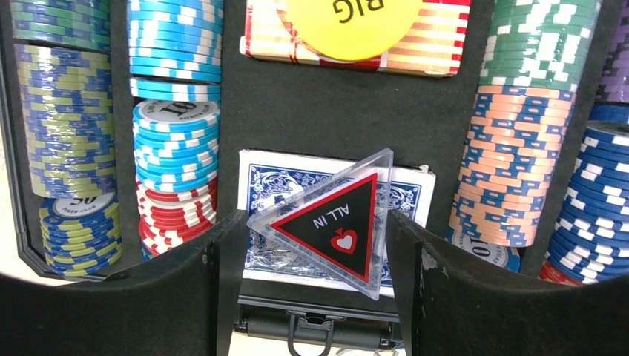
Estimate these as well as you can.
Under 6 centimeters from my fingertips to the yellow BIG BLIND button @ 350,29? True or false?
false
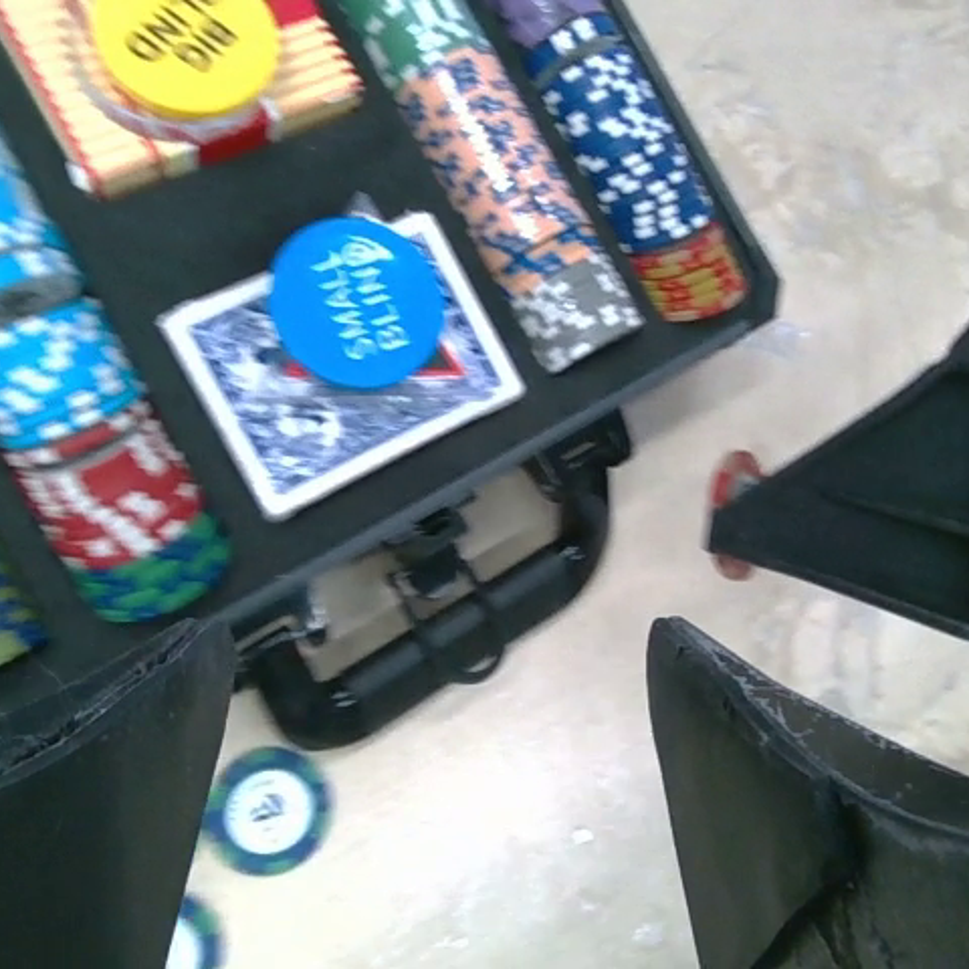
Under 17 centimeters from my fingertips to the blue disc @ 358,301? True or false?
true
